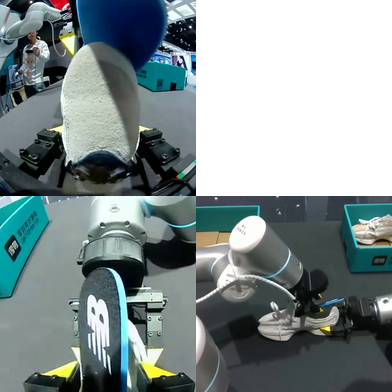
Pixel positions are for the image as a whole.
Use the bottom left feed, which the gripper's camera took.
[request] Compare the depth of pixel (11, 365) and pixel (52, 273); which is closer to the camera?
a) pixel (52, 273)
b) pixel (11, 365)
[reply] b)
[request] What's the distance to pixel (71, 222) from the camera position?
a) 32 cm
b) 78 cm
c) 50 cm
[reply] c)
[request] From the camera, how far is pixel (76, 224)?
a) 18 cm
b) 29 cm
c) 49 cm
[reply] c)
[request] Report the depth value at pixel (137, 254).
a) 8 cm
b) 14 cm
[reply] b)
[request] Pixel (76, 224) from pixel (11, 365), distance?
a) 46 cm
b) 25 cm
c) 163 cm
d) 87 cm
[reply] a)
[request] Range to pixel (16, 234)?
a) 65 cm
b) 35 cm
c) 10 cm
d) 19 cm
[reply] b)
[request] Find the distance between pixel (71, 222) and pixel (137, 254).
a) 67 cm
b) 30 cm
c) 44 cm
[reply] c)
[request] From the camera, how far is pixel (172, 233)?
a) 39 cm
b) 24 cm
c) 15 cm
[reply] a)
